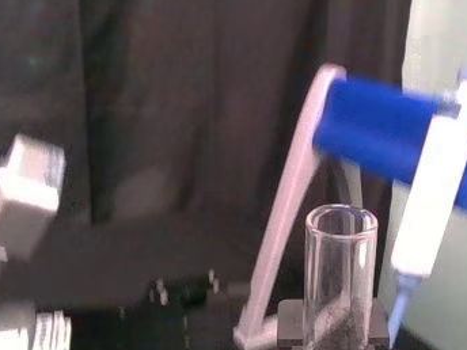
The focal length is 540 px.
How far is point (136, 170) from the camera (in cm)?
77.7
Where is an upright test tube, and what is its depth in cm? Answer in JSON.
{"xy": [334, 314], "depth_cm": 13.4}
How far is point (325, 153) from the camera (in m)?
0.52
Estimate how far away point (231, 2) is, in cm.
76.9
